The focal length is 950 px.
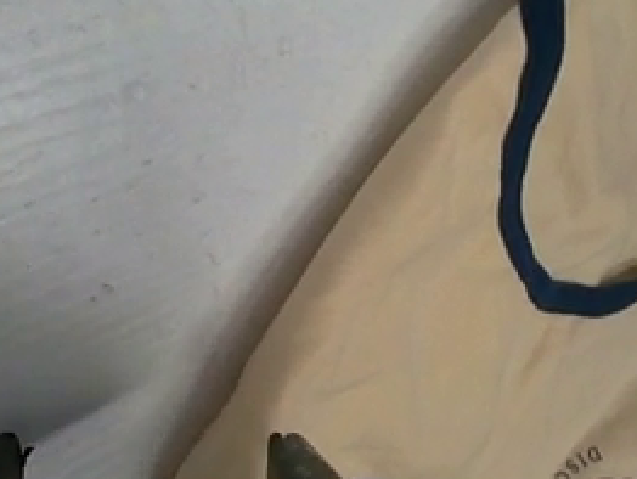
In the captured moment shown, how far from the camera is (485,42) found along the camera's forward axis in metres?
0.192

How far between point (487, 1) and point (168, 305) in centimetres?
8.9

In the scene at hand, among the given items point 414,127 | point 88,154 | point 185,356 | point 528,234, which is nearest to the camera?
point 88,154

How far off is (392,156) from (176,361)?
58 mm

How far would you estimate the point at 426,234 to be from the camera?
0.198 metres

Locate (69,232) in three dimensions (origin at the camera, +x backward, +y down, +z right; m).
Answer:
(-0.139, -0.001, -0.037)

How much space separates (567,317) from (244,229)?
120 mm

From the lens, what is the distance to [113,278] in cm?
14.8

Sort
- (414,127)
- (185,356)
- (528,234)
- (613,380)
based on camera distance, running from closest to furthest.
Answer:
1. (185,356)
2. (414,127)
3. (528,234)
4. (613,380)

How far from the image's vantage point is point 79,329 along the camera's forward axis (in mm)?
146

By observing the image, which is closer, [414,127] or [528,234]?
[414,127]

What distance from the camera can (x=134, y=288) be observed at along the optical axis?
0.152m

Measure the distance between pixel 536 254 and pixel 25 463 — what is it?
0.134m

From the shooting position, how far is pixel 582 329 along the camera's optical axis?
26.2 cm

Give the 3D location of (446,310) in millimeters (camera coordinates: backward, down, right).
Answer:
(-212, 16, 27)

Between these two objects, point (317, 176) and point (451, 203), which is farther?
point (451, 203)

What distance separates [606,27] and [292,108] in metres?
0.094

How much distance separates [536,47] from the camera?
0.202 meters

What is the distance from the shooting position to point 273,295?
0.579 feet

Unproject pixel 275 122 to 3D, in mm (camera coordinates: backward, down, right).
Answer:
(-163, -20, -8)

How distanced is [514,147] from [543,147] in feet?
0.045

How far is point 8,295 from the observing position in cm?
13.5

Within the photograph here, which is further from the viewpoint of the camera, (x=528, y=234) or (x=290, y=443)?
(x=528, y=234)
